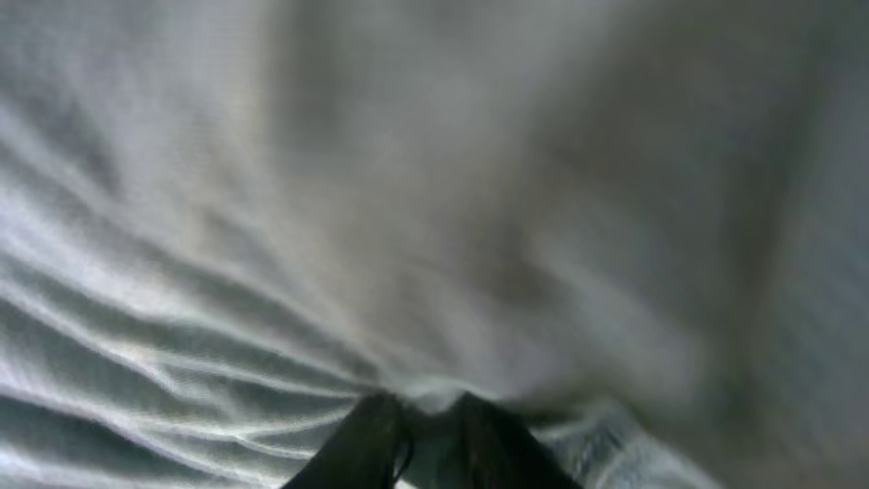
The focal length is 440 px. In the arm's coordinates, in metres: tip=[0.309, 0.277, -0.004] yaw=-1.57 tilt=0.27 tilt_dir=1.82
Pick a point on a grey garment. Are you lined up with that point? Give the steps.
Grey garment: pixel (508, 198)
Going straight down, the gripper lands at: (429, 405)
Error right in the picture: about 0.012 m
Error up in the picture: about 0.047 m
Picture right, in the arm's axes = (cos(yaw), sin(yaw)) = (cos(-1.57), sin(-1.57)) = (0.001, -1.000)
Picture up, in the arm's axes = (-sin(yaw), cos(yaw)) = (1.000, 0.001)
Move = error right * picture right + error up * picture up = 0.012 * (0.001, -1.000) + 0.047 * (1.000, 0.001) = (0.047, -0.012) m
New position = tip + move = (0.309, 0.277) + (0.047, -0.012) = (0.356, 0.265) m
Length of the move = sqrt(0.047^2 + (-0.012)^2) = 0.049 m
Lined up (within 0.02 m)? 0.049 >= 0.02, so no
